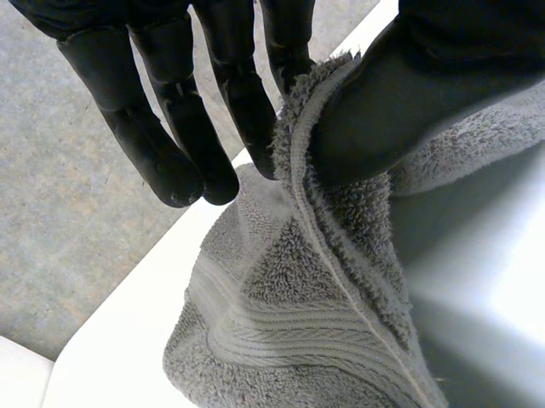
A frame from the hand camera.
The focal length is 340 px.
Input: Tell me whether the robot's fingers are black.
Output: Yes, they are black.
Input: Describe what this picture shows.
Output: A black robotic hand pinches the edge of a grey towel over a white surface, with a speckled grey floor below.
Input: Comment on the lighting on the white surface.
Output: Bright, with some soft shadows.
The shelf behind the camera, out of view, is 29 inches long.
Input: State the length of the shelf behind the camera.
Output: The shelf behind the camera is 29 inches long.
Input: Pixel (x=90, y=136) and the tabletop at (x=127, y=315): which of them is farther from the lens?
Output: pixel (x=90, y=136)
